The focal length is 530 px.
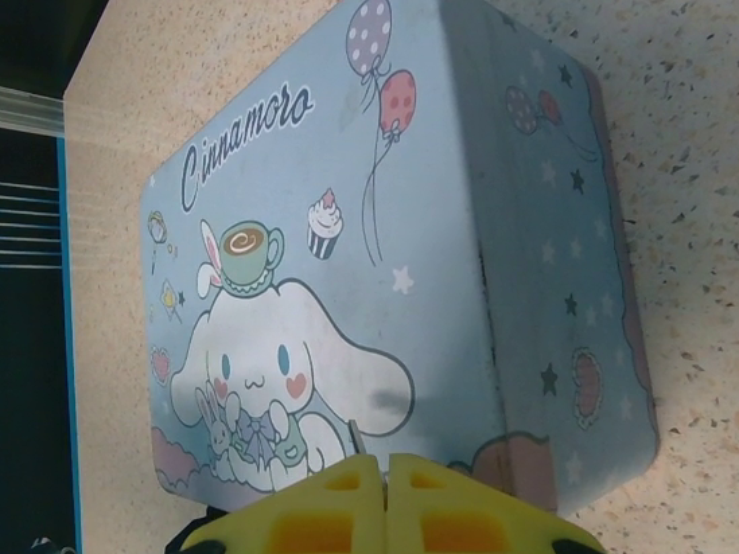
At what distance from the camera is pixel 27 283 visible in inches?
26.96

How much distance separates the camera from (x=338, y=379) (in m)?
0.120

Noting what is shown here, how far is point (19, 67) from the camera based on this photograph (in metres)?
0.658

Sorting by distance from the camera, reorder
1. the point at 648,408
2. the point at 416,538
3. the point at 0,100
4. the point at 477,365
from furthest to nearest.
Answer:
1. the point at 0,100
2. the point at 648,408
3. the point at 477,365
4. the point at 416,538

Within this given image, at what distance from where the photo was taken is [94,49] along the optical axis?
1.890ft

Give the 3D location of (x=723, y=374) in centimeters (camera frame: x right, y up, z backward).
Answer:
(8.8, -2.4, -12.8)

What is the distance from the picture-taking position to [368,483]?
0.258 feet

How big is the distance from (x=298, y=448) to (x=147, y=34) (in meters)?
0.438

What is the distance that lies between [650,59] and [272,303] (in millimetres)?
123

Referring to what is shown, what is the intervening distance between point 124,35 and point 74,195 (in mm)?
223

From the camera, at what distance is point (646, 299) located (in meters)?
0.143

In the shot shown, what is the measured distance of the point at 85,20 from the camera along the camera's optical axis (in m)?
0.594

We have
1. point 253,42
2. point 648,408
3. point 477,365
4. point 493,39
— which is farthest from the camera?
point 253,42

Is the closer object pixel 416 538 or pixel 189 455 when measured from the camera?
pixel 416 538

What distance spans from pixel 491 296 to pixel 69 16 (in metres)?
0.672

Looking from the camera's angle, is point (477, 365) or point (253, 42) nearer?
point (477, 365)

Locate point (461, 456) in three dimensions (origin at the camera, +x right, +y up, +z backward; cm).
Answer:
(1.6, -3.2, -9.4)

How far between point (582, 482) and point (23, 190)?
79.8cm

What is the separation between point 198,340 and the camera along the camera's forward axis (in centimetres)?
17.6

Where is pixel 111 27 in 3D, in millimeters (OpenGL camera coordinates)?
(-259, 250, -533)

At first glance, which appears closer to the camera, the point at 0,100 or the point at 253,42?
the point at 253,42

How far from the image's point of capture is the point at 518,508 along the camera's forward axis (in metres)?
0.070

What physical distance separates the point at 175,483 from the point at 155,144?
31.6cm
